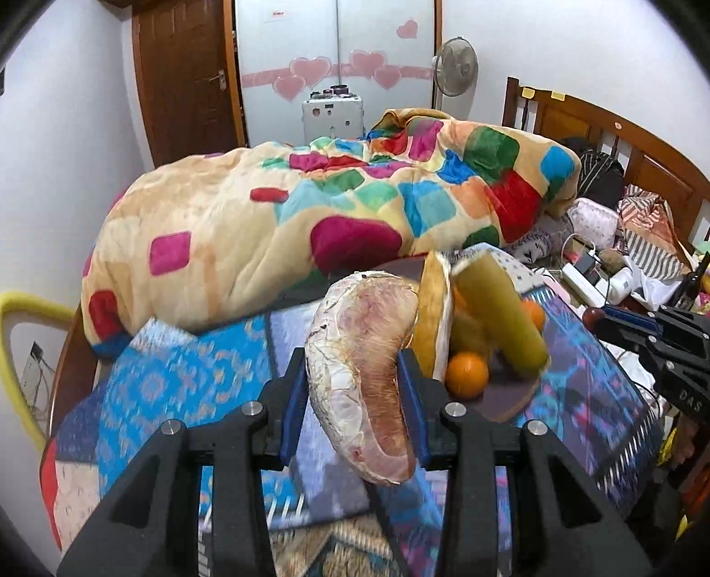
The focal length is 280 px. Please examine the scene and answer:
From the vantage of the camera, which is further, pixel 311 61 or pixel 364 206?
pixel 311 61

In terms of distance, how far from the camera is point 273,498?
0.146 meters

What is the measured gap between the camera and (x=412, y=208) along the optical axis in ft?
1.730

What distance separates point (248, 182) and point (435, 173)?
0.459m

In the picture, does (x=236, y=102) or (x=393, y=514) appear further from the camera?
(x=236, y=102)

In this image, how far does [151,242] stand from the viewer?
42.6 centimetres

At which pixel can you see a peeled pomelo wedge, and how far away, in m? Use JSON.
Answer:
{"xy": [368, 370], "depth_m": 0.105}

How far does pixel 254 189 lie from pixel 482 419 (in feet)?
1.964

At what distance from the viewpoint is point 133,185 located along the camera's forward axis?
0.525 meters

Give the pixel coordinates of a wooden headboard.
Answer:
(629,139)

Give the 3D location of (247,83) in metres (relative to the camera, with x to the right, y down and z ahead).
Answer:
(-0.719, -1.361, 1.377)

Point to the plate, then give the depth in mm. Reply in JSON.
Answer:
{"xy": [509, 397], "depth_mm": 178}

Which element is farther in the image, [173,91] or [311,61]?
[173,91]

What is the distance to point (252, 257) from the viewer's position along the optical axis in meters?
0.432

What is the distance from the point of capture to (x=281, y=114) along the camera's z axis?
1609 mm

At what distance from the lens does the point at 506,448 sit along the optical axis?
6.2 cm

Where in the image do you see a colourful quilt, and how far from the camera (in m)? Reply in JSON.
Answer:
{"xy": [309, 220], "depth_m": 0.424}

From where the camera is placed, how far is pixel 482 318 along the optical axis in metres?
0.182

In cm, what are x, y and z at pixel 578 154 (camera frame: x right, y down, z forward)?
(95.3, -56.7, 79.3)

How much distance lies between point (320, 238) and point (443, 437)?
0.373 m

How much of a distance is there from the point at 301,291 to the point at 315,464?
0.300 meters
